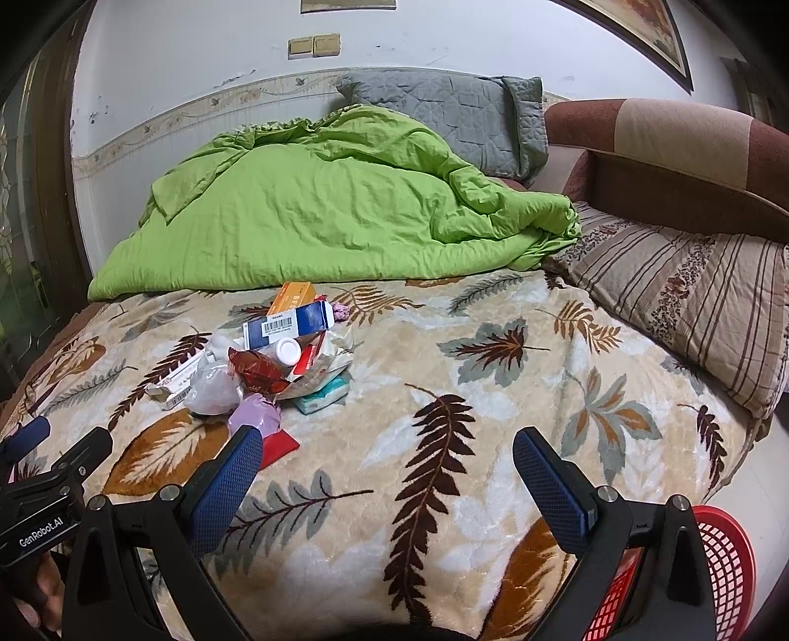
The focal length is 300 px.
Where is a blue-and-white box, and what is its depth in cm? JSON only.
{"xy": [291, 321], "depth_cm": 32.8}
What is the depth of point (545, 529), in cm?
17.3
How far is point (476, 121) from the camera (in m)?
0.709
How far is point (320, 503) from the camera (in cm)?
20.3
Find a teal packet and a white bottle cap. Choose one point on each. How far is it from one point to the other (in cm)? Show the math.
Teal packet: at (323, 397), depth: about 29.5 cm
White bottle cap: at (287, 350), depth: about 30.1 cm
Offset in the image plane: about 6.1 cm
Depth offset = 30.1 - 29.5 = 0.6 cm
Straight-line distance = sqrt(offset in the image plane^2 + depth offset^2) = sqrt(6.1^2 + 0.6^2) = 6.1 cm
